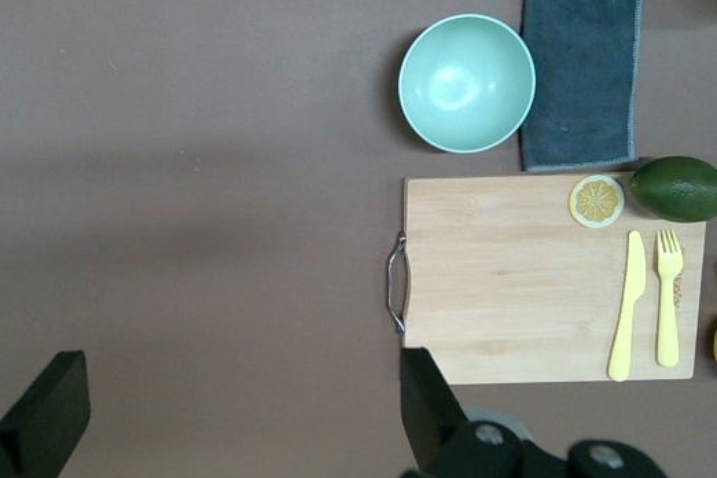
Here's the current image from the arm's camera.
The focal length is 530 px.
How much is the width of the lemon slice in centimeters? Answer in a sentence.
My estimate is 6.0 cm.
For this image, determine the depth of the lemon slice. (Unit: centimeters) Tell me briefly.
Roughly 56.8 cm.
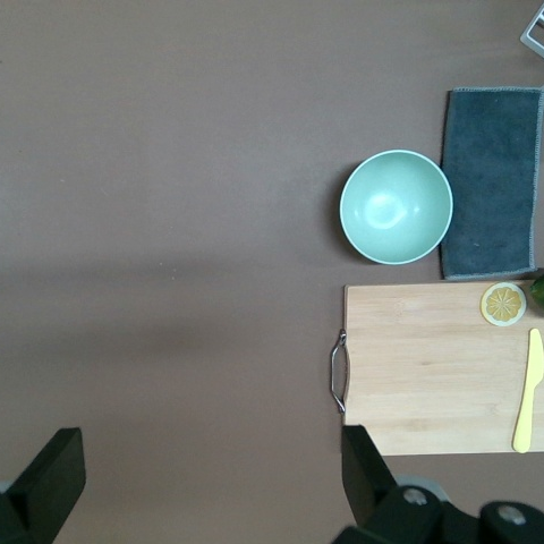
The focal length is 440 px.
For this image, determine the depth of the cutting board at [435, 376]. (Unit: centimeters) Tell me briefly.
Roughly 58.3 cm.
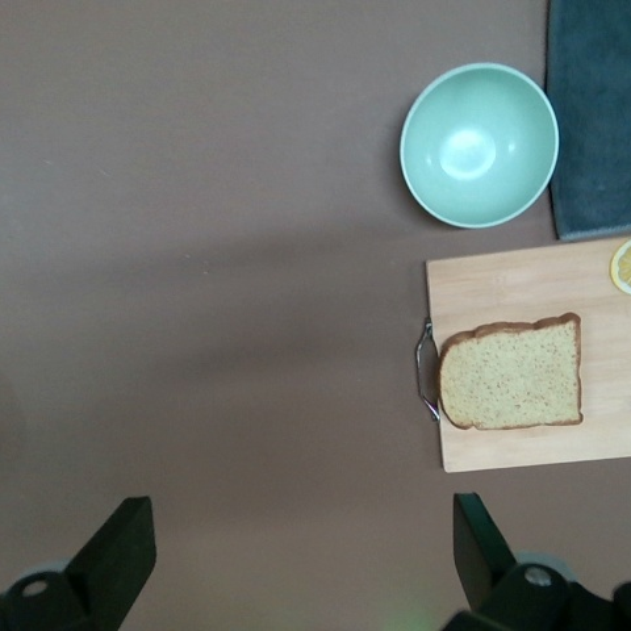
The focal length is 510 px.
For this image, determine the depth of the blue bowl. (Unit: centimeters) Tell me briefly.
Roughly 46.9 cm.
